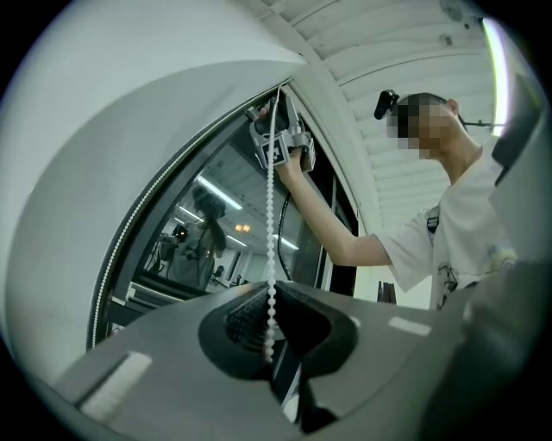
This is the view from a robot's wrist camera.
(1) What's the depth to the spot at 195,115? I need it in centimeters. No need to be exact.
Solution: 26cm
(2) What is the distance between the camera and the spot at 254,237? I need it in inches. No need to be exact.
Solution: 16in
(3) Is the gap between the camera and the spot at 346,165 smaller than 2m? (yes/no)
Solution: Yes
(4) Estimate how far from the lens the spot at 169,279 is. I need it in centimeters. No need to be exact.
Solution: 24cm
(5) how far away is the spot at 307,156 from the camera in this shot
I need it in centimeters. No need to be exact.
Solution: 29cm
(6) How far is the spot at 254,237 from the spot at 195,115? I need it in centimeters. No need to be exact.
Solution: 39cm
